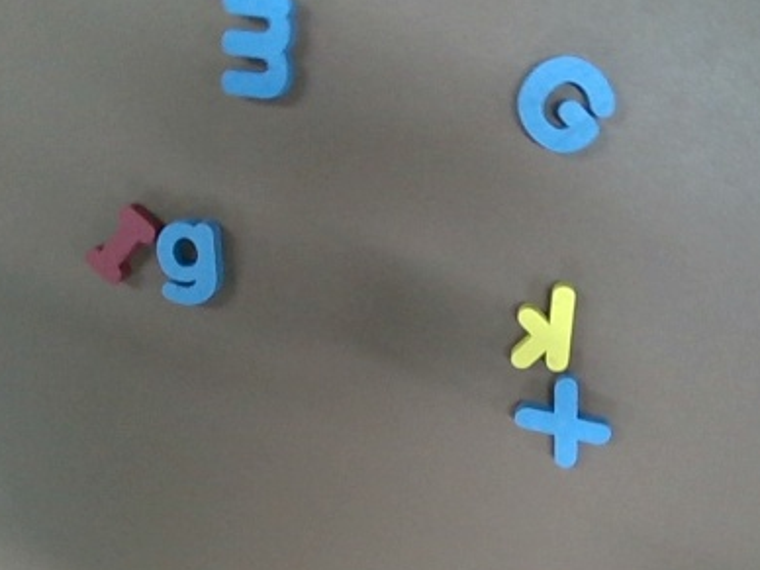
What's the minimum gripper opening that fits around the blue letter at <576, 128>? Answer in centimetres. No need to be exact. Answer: 3
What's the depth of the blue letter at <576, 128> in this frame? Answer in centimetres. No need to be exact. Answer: 26
